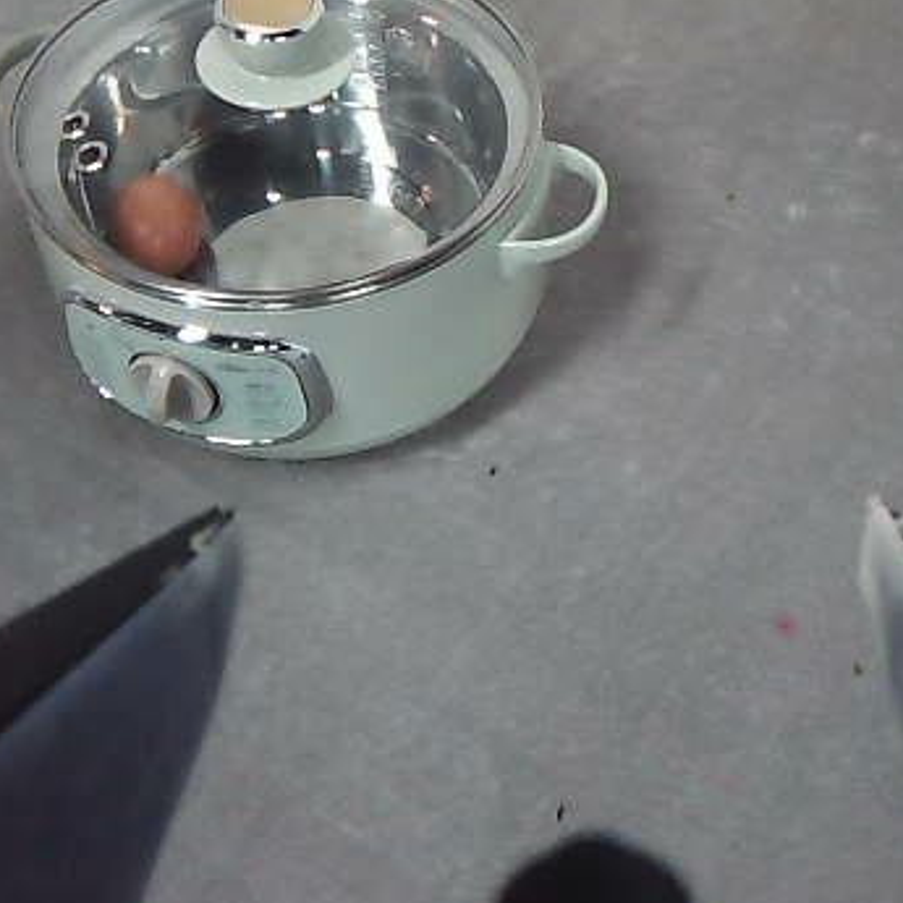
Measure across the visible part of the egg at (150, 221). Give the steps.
Actual size ~ 4.8 cm
Edge pixels: (112, 214), (204, 232)
Size in the image = sqrt((204 - 112)**2 + (232 - 214)**2) = 94 px
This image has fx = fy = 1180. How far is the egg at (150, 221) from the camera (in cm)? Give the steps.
Distance from the camera = focal length * actual size / size in the image = 1180 * 4.8 / 94 = 60.3 cm
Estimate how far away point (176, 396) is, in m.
0.497
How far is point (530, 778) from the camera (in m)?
0.494
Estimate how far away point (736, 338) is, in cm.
63.9
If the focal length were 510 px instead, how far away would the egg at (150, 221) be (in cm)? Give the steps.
Distance from the camera = focal length * actual size / size in the image = 510 * 4.8 / 94 = 26.0 cm
